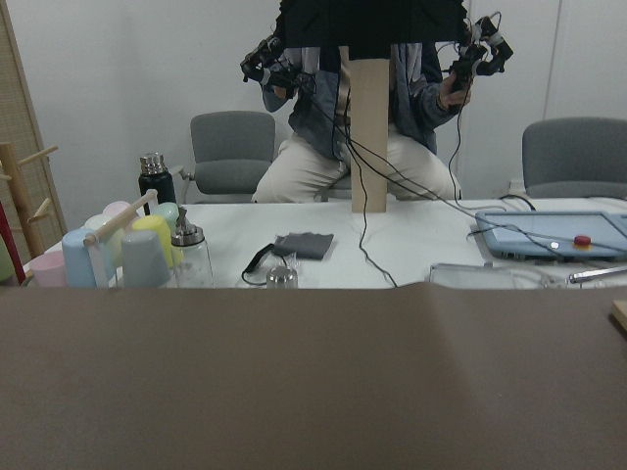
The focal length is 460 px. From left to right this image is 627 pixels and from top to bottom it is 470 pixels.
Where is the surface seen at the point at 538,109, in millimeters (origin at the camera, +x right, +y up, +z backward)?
(1162, 667, -2358)

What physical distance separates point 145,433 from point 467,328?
0.373 m

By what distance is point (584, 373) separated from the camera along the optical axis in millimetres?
468

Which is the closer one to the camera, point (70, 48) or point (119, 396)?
point (119, 396)

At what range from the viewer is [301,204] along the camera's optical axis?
132.2 cm

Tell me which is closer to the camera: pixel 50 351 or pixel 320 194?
pixel 50 351

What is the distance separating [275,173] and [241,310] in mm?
867

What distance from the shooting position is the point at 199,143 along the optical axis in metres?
2.347

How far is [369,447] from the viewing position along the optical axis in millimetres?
397

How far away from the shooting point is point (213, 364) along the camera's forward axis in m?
0.510

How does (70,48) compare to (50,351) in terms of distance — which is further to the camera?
(70,48)

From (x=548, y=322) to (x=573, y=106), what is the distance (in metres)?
2.209

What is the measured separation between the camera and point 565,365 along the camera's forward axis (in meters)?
0.481

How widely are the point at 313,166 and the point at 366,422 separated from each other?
3.766 feet

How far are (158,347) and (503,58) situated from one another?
1034 mm

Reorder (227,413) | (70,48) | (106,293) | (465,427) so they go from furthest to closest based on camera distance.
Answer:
(70,48), (106,293), (227,413), (465,427)

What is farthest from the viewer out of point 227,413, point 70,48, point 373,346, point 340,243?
point 70,48

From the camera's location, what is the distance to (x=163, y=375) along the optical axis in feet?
1.635

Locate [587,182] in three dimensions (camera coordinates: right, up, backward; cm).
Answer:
(107.8, 21.8, -179.4)

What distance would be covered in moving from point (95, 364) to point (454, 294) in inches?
18.00

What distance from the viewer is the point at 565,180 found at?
179.2 cm

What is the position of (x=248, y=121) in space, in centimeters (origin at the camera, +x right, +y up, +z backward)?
(-33.3, 58.6, -230.7)

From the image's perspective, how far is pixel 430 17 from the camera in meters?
1.039
